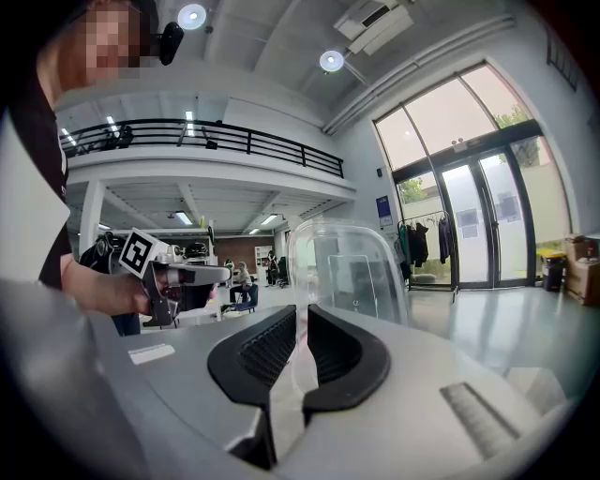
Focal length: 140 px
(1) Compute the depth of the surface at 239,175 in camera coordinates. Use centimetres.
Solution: 206 cm
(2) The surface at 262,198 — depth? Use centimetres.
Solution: 352 cm
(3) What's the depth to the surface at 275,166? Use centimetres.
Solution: 236 cm
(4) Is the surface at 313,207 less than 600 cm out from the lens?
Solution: yes
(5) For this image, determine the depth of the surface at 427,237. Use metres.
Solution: 2.30 m
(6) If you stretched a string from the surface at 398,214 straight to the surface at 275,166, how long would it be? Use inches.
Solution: 106 in
